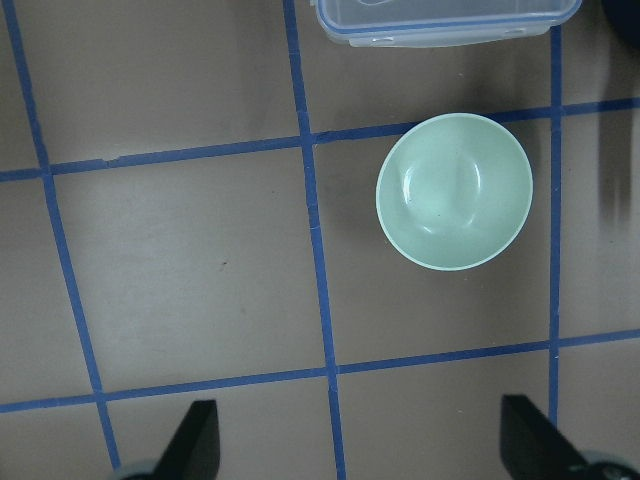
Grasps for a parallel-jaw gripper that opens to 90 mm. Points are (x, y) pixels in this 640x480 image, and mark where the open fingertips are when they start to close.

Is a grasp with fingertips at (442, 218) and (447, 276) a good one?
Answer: Yes

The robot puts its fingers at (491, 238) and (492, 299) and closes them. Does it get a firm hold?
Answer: No

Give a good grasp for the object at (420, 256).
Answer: [[452, 215], [536, 209]]

